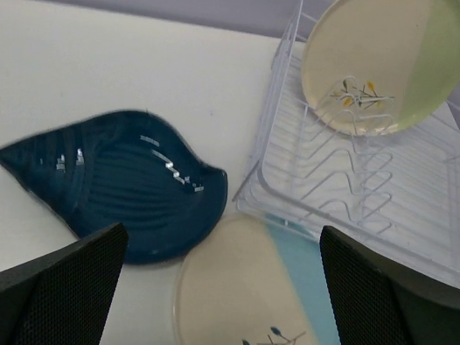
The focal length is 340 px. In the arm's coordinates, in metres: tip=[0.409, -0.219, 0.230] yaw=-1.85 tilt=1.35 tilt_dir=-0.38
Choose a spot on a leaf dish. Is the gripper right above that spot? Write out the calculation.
Leaf dish: at (118, 183)
Where the gripper would land: (140, 295)
Gap right in the image ≈ -0.038 m
Gap up in the image ≈ 0.104 m
Image right, in the arm's axes = (cos(yaw), sin(yaw)) = (cos(-1.85), sin(-1.85)) = (-0.276, -0.961)
Image up, in the arm's axes = (-sin(yaw), cos(yaw)) = (0.961, -0.276)
Move = gap right × image right + gap up × image up = -0.038 × (-0.276, -0.961) + 0.104 × (0.961, -0.276) = (0.110, 0.008) m
Target = tip + move = (0.409, -0.219) + (0.110, 0.008) = (0.519, -0.211) m
Distance to move = √(0.110² + 0.008²) = 0.110 m
Lined up (within 0.02 m)? 0.110 ≥ 0.02, so no
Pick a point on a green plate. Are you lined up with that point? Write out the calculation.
Green plate: at (385, 52)
Where the gripper would land: (140, 295)
Gap right in the image ≈ 0.226 m
Gap up in the image ≈ 0.274 m
Image right, in the arm's axes = (cos(yaw), sin(yaw)) = (cos(-1.85), sin(-1.85)) = (-0.276, -0.961)
Image up, in the arm's axes = (-sin(yaw), cos(yaw)) = (0.961, -0.276)
Move = gap right × image right + gap up × image up = 0.226 × (-0.276, -0.961) + 0.274 × (0.961, -0.276) = (0.201, -0.293) m
Target = tip + move = (0.409, -0.219) + (0.201, -0.293) = (0.610, -0.512) m
Distance to move = √(0.201² + (-0.293)²) = 0.355 m
Lined up (within 0.02 m)? 0.355 ≥ 0.02, so no
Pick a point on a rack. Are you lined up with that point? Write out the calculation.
Rack: at (376, 196)
Where the gripper would land: (140, 295)
Gap right in the image ≈ 0.317 m
Gap up in the image ≈ 0.160 m
Image right, in the arm's axes = (cos(yaw), sin(yaw)) = (cos(-1.85), sin(-1.85)) = (-0.276, -0.961)
Image up, in the arm's axes = (-sin(yaw), cos(yaw)) = (0.961, -0.276)
Move = gap right × image right + gap up × image up = 0.317 × (-0.276, -0.961) + 0.160 × (0.961, -0.276) = (0.066, -0.349) m
Target = tip + move = (0.409, -0.219) + (0.066, -0.349) = (0.475, -0.568) m
Distance to move = √(0.066² + (-0.349)²) = 0.355 m
Lined up (within 0.02 m)? 0.355 ≥ 0.02, so no
